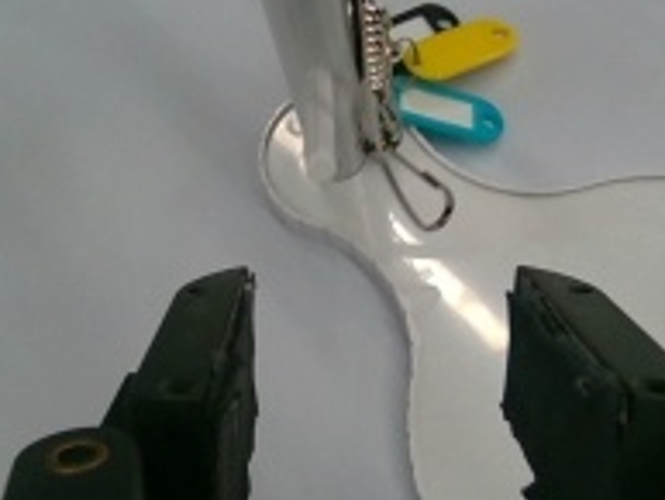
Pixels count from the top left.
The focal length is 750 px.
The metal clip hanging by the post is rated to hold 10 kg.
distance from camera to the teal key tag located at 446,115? The teal key tag located at 446,115 appears at a camera distance of 0.280 m.
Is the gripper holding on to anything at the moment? No, nothing
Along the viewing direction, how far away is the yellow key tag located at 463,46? The yellow key tag located at 463,46 has a depth from the camera of 0.288 m.
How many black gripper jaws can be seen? Two
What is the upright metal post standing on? A shiny, curvy-edged flat base
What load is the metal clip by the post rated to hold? The metal clip is rated to hold 10 kg.
